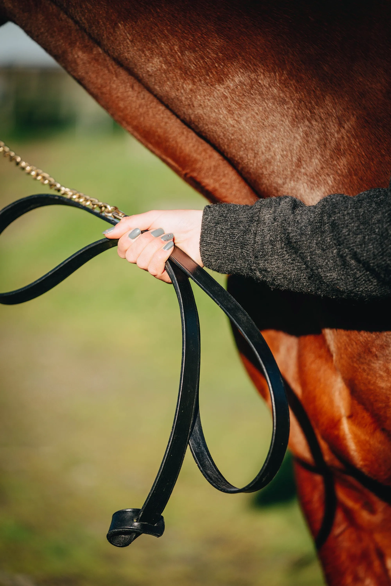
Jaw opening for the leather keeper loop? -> ~3.9 cm.
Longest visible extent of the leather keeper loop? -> ~6.8 cm.
